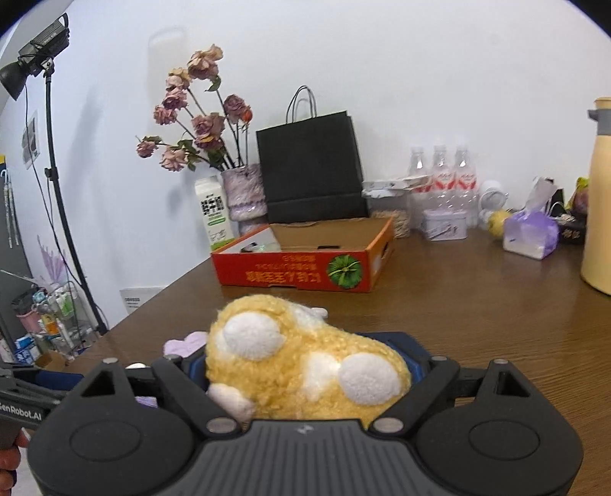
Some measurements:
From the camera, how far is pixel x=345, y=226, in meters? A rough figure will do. 0.64 m
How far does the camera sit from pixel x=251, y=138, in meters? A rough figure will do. 0.77 m
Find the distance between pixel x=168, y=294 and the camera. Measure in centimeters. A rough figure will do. 59 cm
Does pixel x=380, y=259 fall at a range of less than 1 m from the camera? Yep
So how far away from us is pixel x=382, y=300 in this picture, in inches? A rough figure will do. 16 in
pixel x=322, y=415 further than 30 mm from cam Yep
